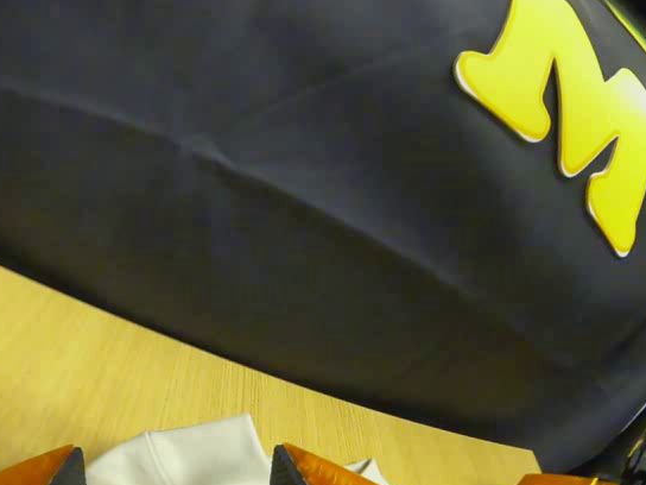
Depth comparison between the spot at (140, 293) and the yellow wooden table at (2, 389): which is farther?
The spot at (140, 293).
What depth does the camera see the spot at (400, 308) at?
Close to 359 millimetres.
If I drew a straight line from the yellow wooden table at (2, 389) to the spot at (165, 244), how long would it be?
roughly 196 millimetres
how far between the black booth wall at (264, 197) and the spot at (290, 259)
Close to 66 millimetres.
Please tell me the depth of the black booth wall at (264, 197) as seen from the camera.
Estimated at 286 millimetres.
